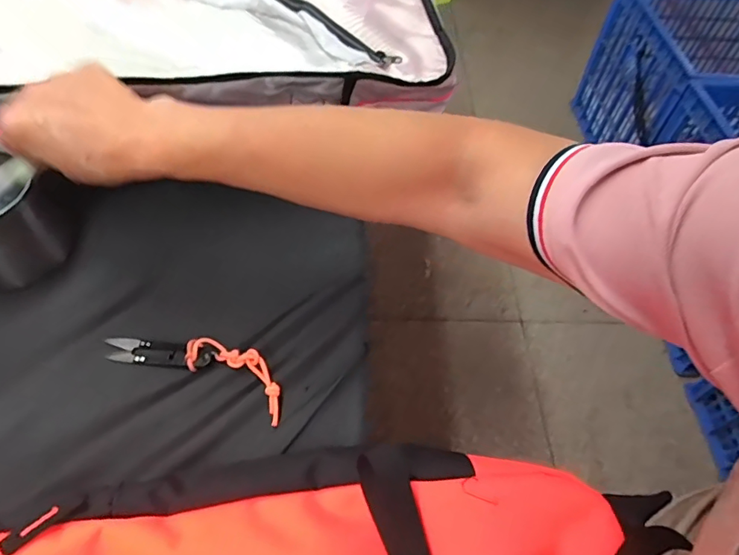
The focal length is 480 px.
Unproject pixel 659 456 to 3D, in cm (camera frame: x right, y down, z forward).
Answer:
(68.8, 42.6, 114.3)

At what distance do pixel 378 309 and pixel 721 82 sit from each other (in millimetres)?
1116

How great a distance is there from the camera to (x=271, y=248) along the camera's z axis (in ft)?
1.780

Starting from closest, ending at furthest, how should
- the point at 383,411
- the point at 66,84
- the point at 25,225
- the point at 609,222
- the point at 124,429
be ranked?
the point at 609,222
the point at 66,84
the point at 124,429
the point at 25,225
the point at 383,411

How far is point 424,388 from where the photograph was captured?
49.50 inches

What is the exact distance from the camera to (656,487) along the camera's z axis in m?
1.121

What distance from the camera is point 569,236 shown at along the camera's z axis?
0.853ft

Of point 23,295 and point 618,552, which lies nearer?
point 618,552

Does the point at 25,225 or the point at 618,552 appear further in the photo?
the point at 25,225

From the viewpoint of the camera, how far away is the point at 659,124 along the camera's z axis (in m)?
1.430

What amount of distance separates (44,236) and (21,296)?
0.208 ft

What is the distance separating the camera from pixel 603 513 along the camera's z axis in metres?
0.368

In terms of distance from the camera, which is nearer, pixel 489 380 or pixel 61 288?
pixel 61 288

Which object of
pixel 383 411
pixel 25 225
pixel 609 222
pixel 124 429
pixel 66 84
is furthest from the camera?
pixel 383 411

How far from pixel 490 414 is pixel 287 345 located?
0.923m

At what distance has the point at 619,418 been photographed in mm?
1185

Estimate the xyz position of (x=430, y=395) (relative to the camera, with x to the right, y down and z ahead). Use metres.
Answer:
(0.157, 0.306, 1.252)

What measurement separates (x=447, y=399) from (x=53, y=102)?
1104 mm

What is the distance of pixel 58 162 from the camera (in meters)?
0.328

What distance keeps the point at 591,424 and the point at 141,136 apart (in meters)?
1.215

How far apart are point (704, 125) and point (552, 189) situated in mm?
1374

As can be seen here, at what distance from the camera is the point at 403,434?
1185mm

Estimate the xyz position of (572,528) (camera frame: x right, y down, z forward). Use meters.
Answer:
(0.151, 0.186, 0.357)
